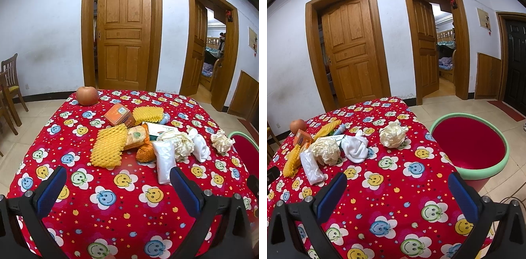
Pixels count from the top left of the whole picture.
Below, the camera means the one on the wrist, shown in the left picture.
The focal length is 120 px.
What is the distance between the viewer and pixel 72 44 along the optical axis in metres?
1.152

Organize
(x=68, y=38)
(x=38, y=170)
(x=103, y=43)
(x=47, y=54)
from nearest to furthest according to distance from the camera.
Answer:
(x=38, y=170), (x=68, y=38), (x=47, y=54), (x=103, y=43)

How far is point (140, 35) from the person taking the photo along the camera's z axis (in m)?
1.299

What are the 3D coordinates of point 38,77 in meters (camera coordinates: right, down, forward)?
(-1.388, -0.825, 1.375)

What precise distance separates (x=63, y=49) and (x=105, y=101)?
1.439 meters

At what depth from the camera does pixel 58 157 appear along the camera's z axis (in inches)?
8.14

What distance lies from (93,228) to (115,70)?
1.899m

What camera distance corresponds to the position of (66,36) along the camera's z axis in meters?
1.064

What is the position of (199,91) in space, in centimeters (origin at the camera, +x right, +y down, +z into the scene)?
(169.6, -91.0, 247.7)

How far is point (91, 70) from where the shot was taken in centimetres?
148.8

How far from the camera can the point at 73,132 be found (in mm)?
269

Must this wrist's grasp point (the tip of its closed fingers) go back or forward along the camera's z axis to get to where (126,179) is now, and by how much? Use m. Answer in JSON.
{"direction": "forward", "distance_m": 0.061}

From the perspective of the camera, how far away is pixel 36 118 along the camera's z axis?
4.108 ft

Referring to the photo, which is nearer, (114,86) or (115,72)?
(115,72)

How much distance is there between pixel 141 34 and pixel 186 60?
0.690m

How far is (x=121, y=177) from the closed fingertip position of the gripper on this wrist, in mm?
76

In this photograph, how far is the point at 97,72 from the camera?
187.5 cm

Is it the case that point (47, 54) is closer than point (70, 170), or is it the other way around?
point (70, 170)

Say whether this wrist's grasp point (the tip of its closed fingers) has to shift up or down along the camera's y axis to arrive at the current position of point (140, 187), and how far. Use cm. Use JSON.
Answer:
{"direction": "down", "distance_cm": 5.5}

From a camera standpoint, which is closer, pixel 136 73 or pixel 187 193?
pixel 187 193

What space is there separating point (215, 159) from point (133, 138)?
208mm

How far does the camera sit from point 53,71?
1357 millimetres

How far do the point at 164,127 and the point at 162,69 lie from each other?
1.410 m

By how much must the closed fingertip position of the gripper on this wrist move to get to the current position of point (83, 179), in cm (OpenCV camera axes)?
(-6.3, 4.6, 5.1)

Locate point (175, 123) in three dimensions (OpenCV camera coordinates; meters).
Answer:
(0.129, -0.016, 0.326)

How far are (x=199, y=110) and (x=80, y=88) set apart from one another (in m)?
0.439

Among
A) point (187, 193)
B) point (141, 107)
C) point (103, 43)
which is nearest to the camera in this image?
point (187, 193)
